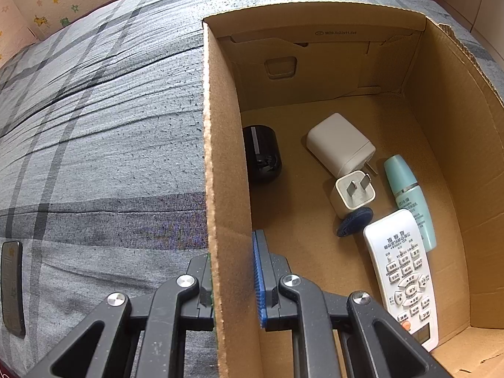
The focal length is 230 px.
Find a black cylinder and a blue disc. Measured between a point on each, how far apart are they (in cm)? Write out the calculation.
Black cylinder: at (262, 154), depth ≈ 17.8 cm
Blue disc: at (355, 221), depth ≈ 15.1 cm
Gap across the image ≈ 8.5 cm
Depth gap = 17.8 - 15.1 = 2.7 cm
Straight-line distance = √(gap across the image² + depth gap²) = √(8.5² + 2.7²) = 8.9 cm
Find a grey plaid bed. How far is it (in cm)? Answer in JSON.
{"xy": [92, 130], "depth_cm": 28.2}
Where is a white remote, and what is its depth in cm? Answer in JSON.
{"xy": [403, 274], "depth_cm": 12.2}
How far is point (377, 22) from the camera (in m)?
0.135
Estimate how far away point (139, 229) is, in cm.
20.1
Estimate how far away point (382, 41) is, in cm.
15.2
